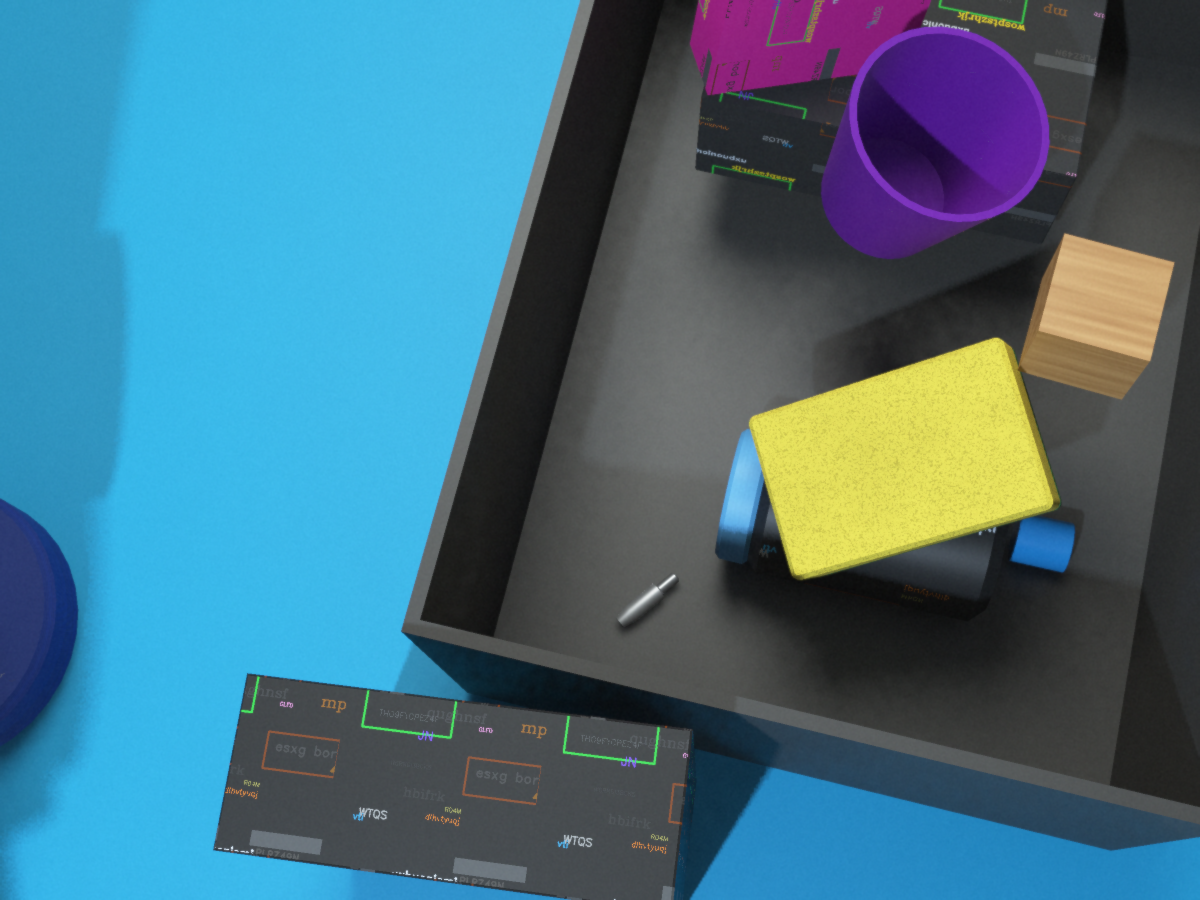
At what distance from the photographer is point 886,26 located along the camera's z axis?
67.5 cm

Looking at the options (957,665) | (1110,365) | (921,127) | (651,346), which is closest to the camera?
(1110,365)

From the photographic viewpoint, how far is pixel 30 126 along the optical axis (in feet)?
2.777

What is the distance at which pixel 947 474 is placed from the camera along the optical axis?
2.088 ft

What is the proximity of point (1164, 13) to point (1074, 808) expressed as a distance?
15.86 inches

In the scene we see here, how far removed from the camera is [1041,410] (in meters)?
0.764

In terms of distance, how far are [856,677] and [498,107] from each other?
0.347 meters

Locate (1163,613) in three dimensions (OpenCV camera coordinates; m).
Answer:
(0.243, 0.071, 0.685)

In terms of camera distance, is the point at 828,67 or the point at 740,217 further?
the point at 740,217

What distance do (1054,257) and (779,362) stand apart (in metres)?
0.177

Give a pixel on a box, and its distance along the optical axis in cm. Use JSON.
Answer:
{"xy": [459, 791], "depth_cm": 52.1}

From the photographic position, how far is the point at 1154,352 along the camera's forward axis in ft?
2.521

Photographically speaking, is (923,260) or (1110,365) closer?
(1110,365)

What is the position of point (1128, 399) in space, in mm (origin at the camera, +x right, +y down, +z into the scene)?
(254, -24, 763)

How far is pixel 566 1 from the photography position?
84.7 cm

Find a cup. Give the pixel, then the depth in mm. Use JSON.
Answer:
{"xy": [932, 142], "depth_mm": 682}

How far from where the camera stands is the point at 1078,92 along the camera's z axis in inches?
27.64

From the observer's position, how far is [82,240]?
0.825 metres

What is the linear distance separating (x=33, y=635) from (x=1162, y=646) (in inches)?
19.82
